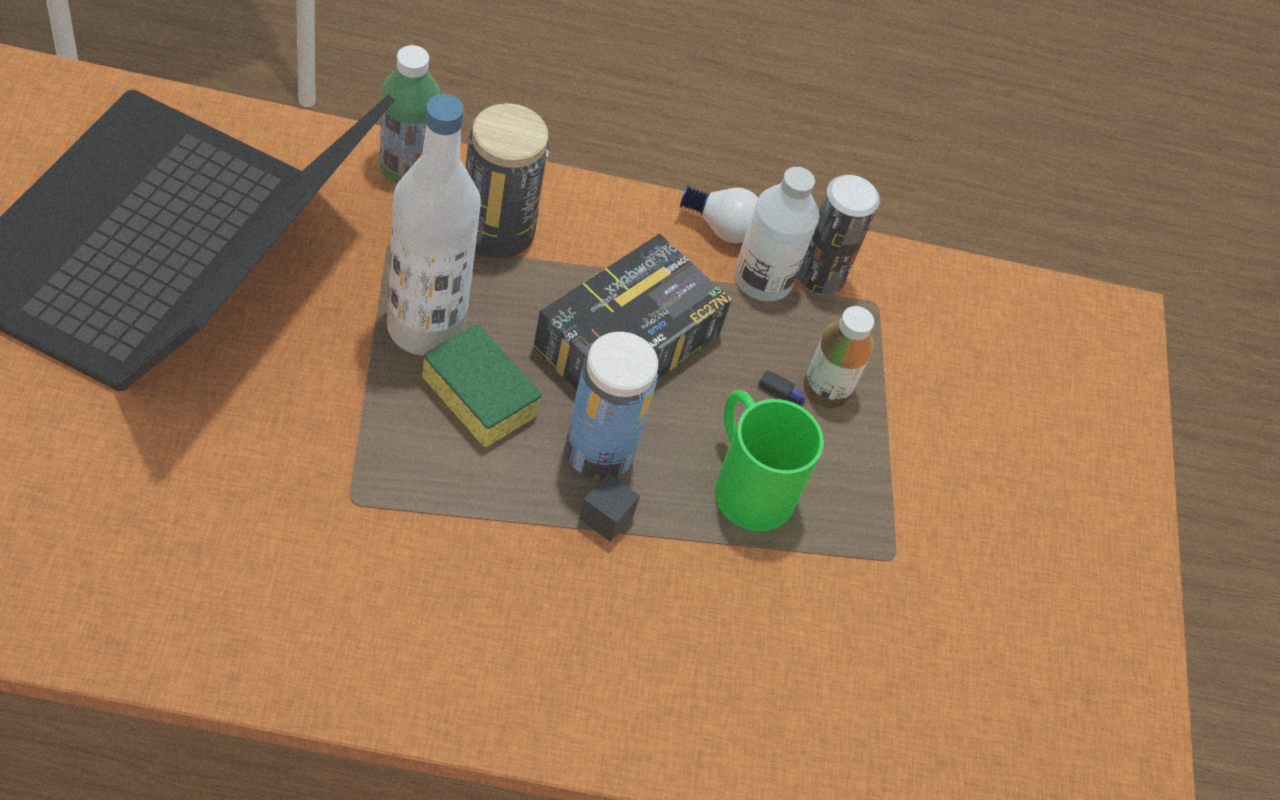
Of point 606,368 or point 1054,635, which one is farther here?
point 1054,635

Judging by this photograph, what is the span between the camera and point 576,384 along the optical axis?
1543 mm

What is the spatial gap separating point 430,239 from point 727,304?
0.318m

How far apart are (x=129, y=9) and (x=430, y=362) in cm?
155.6

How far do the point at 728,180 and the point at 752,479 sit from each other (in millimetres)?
1394

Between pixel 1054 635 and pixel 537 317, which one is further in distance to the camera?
pixel 537 317

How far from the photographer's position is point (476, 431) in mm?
1491

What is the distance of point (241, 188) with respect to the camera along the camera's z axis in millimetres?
1606

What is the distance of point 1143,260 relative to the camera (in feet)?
9.196

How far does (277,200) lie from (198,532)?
14.27 inches

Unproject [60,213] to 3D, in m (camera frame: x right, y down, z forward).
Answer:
(-0.560, -0.180, 1.555)

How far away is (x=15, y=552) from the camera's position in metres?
1.367

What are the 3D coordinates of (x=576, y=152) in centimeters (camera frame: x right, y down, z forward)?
(-10.8, -42.0, 272.9)

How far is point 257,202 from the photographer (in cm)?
160.1

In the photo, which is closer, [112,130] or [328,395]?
[328,395]

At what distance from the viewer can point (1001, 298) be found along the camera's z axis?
1.705 m

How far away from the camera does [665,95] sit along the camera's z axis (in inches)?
111.74
